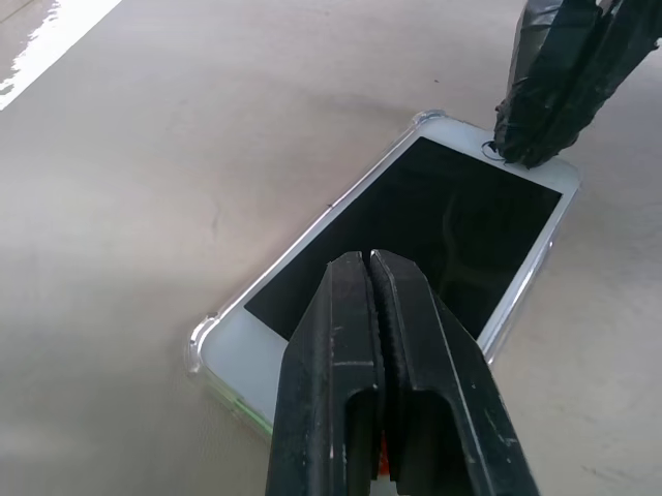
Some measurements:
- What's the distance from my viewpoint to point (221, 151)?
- Approximately 13.5 centimeters.
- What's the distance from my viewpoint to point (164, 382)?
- Approximately 9.3 centimeters.
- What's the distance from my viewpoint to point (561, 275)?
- Approximately 11.4 centimeters.
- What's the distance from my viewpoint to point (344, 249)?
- Approximately 11.6 centimeters.
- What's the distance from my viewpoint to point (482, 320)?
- Approximately 10.3 centimeters.
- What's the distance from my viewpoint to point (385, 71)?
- Approximately 16.3 centimeters.
